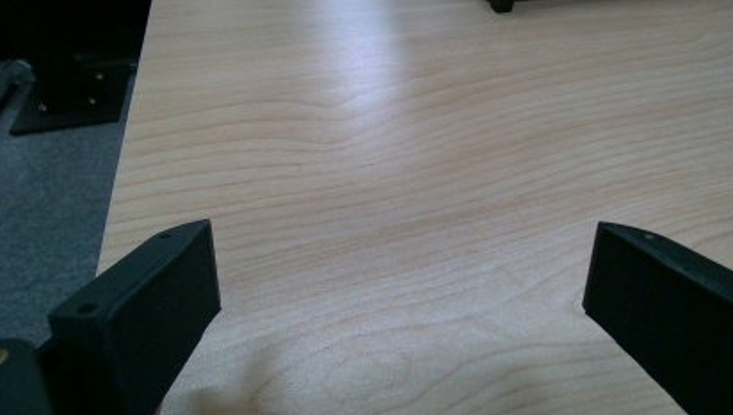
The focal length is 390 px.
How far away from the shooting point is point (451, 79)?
196 millimetres

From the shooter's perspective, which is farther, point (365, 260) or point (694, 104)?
point (694, 104)

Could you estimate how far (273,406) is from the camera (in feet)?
0.336

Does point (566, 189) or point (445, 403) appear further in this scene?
point (566, 189)

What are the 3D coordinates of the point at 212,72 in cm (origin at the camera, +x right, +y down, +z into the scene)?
(-7.9, -7.0, 19.8)

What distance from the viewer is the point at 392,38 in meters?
0.220

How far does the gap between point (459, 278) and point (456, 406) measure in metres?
0.039

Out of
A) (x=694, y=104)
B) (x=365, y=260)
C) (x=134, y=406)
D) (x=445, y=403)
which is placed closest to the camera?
(x=134, y=406)

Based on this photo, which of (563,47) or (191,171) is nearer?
(191,171)

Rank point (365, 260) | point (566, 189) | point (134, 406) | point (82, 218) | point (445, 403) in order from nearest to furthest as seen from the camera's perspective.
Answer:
1. point (134, 406)
2. point (445, 403)
3. point (365, 260)
4. point (566, 189)
5. point (82, 218)

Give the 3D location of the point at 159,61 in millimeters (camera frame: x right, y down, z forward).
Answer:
(-110, -78, 204)

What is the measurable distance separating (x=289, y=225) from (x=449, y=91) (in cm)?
10.5

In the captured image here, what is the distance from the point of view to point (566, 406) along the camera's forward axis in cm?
10.3

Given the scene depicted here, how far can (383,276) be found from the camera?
0.127 meters

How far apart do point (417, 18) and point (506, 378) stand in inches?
8.13

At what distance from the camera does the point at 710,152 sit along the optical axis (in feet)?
0.536

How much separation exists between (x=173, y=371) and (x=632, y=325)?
92mm

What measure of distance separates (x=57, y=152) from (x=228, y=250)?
1213 millimetres

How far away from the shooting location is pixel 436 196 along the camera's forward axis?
5.82 inches

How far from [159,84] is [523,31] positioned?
0.203 m

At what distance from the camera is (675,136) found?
0.557 ft

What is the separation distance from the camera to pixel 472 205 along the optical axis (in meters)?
0.145

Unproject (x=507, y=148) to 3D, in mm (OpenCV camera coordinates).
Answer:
(60, -25, 164)
